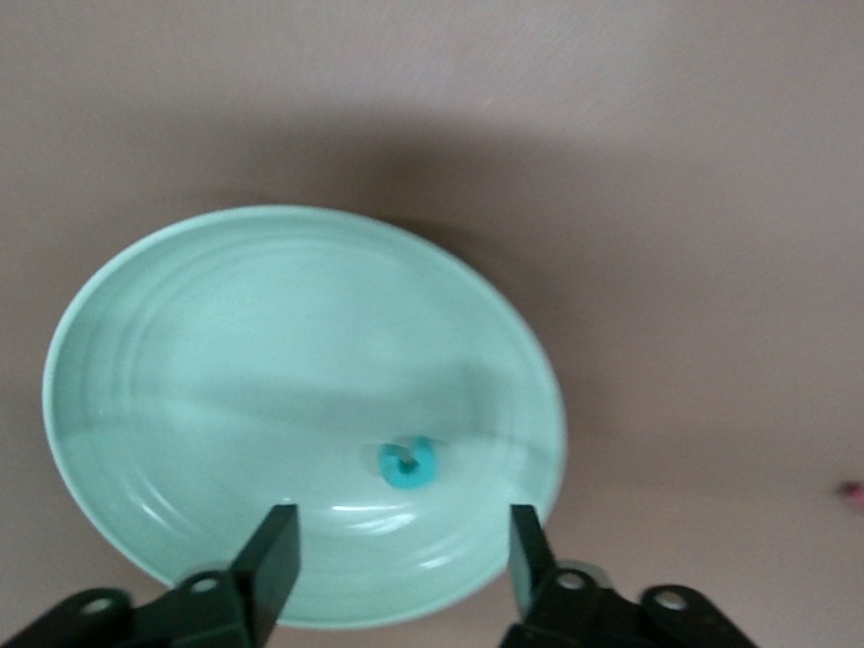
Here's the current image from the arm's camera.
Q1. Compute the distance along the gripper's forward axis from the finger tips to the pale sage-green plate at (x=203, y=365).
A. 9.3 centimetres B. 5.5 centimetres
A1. B.

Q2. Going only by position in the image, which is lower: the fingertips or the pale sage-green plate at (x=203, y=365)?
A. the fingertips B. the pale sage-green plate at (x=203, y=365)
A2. A.

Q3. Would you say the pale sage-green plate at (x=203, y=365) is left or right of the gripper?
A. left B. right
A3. A.

